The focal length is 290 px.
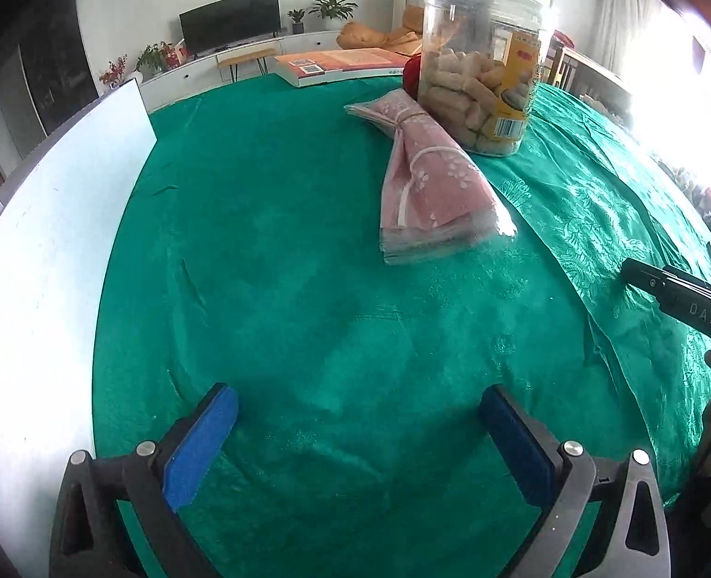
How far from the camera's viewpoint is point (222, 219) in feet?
0.534

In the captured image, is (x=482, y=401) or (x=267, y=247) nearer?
(x=482, y=401)

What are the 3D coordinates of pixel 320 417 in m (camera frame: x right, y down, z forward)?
(-0.014, 0.049, 0.101)

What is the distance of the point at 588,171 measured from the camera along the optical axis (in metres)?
0.222

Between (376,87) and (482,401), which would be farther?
(376,87)

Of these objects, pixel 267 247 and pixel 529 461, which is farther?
pixel 267 247

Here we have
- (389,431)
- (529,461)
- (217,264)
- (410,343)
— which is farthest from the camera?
(217,264)

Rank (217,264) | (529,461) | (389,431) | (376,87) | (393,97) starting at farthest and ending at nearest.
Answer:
(376,87) > (393,97) > (217,264) > (389,431) > (529,461)

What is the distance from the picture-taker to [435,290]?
13.4cm

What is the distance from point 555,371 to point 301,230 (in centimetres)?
15.2

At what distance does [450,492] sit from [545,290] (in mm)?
115

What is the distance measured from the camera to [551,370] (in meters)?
0.109

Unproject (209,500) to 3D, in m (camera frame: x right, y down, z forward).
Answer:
(-0.058, 0.082, 0.079)

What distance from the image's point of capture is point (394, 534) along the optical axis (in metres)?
0.075

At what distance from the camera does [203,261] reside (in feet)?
0.473

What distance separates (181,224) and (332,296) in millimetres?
119

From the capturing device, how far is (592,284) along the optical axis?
136 millimetres

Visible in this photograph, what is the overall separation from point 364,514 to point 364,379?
0.178ft

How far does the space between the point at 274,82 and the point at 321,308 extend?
0.403 meters

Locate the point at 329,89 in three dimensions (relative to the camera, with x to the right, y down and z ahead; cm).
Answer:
(-3.4, -25.6, 30.1)

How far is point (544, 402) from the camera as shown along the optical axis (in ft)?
0.332

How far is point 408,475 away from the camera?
89 mm

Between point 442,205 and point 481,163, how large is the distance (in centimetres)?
10.0
